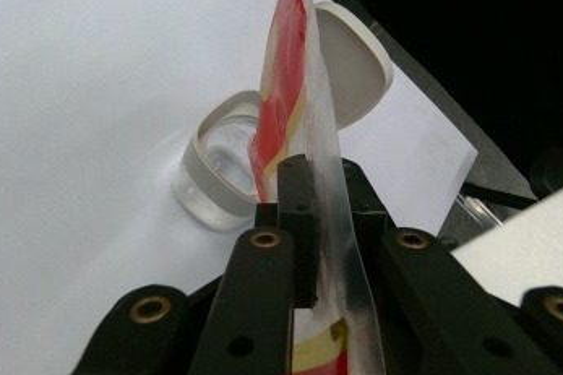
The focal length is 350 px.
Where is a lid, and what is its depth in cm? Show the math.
Location: (357, 62)
Edge pixels: (346, 8), (368, 111)
Apparent size = √((368 - 346)² + (111 - 8)²) = 105 px
Actual size ≈ 6.2 cm
Distance from the camera = focal length · actual size / apparent size = 350 · 6.2 / 105 = 20.7 cm
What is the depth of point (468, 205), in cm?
138.5
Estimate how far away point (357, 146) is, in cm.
40.4
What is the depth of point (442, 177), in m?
0.444
